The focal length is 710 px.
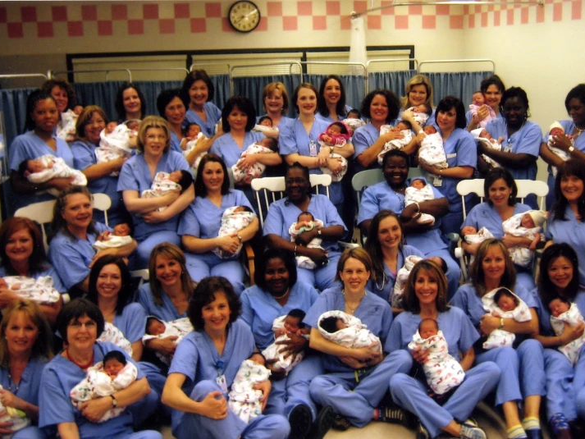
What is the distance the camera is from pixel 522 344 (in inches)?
131

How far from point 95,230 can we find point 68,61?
404 cm

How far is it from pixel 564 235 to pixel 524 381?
0.89 meters

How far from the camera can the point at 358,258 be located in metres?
3.31

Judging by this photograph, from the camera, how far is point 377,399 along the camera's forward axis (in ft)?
10.7

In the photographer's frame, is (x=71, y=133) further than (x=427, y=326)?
Yes

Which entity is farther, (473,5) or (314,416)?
(473,5)

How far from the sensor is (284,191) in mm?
4582

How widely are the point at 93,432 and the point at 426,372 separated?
4.79 ft

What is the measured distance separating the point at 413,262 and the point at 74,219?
174cm

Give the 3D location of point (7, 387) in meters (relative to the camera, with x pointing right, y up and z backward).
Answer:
(-1.16, -0.69, -2.87)

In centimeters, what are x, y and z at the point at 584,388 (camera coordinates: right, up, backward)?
(127, -74, -308)

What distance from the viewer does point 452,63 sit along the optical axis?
7.77 m

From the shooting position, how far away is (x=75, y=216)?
355cm

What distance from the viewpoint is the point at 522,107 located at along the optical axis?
4.45m

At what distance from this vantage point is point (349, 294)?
336 cm

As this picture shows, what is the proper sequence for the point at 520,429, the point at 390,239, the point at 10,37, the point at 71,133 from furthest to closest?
the point at 10,37
the point at 71,133
the point at 390,239
the point at 520,429

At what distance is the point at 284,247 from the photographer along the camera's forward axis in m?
3.90

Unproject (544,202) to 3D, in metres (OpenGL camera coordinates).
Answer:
(1.55, 0.11, -4.35)

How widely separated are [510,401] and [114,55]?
18.1 feet

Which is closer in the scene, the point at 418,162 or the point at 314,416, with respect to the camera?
the point at 314,416

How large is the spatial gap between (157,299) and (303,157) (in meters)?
1.47

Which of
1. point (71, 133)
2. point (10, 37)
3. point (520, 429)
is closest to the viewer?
point (520, 429)
